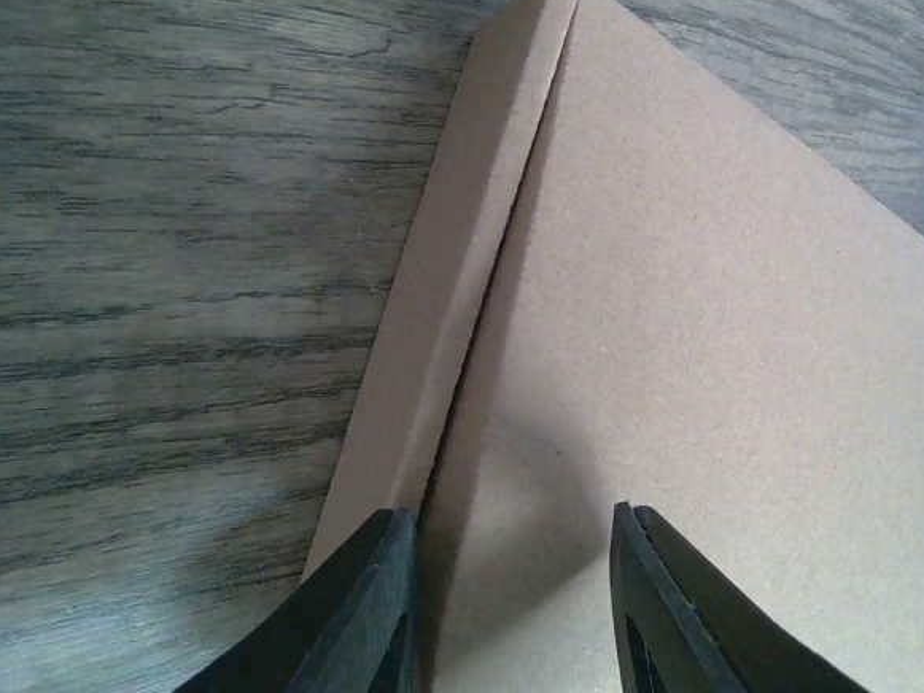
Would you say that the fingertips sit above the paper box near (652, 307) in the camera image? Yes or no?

no

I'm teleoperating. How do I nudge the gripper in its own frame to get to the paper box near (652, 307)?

2.4 cm right, 2.7 cm up and 2.9 cm forward

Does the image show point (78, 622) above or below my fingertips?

below

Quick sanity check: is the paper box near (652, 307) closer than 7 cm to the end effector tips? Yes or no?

yes

